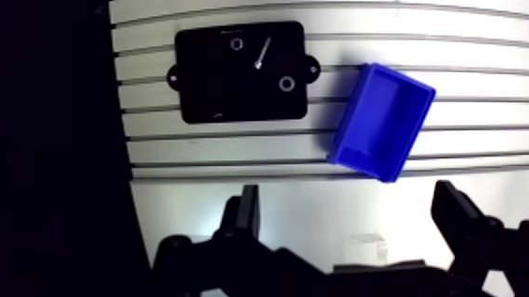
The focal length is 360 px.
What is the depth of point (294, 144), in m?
0.58
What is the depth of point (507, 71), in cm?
53.0
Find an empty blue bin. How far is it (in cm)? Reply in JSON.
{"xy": [380, 120], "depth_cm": 56.3}
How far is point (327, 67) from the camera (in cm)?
54.8
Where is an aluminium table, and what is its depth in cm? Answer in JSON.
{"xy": [498, 63], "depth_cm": 51.9}
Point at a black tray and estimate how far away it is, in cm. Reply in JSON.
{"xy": [207, 96], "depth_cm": 55.3}
